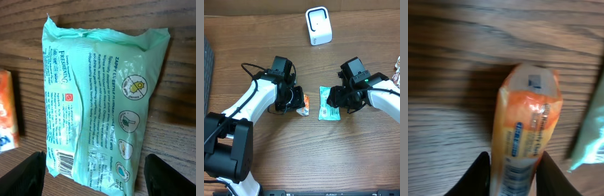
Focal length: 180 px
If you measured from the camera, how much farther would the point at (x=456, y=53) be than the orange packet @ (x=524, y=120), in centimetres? 3.1 centimetres
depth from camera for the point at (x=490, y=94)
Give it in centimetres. 11.3 centimetres
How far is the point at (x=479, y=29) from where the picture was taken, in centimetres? 9.5 centimetres
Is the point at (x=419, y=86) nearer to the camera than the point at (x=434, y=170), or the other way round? the point at (x=419, y=86)
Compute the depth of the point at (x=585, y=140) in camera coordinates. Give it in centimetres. 14.2 centimetres
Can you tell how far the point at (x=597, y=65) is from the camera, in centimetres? 13.0 centimetres
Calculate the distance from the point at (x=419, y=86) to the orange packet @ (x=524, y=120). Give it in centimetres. 6.5 centimetres
